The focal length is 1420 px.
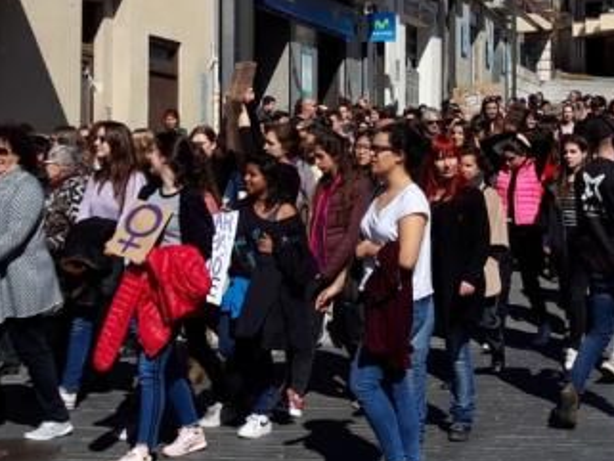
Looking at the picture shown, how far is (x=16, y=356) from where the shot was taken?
26.9ft

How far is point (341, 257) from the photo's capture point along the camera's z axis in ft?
24.1

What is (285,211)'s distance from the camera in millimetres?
7966

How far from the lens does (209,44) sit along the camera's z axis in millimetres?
20249

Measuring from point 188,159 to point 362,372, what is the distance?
188cm

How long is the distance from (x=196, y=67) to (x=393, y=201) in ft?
44.1

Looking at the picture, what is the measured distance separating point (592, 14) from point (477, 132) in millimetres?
66300

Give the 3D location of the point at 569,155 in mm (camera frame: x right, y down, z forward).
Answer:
(1549, -439, 8322)

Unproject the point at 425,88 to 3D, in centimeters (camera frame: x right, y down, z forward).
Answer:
(322, -384, 3833)

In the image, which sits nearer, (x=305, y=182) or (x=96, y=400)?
(x=96, y=400)

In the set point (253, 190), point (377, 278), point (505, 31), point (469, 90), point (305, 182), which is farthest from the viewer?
point (505, 31)

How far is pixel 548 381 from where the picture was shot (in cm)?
949

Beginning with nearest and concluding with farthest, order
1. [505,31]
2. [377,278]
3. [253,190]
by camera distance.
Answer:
[377,278] → [253,190] → [505,31]

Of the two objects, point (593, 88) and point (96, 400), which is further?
point (593, 88)

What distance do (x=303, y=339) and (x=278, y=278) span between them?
1.44 ft

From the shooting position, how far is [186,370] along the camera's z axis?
7.60 m

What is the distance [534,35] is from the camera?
65.6m

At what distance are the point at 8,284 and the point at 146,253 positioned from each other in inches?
34.6

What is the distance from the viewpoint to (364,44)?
2992 centimetres

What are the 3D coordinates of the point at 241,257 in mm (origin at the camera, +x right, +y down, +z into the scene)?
(-366, 149, 8167)

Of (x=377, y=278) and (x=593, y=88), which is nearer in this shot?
(x=377, y=278)

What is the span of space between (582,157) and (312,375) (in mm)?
2563

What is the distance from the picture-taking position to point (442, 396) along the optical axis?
8.95 metres
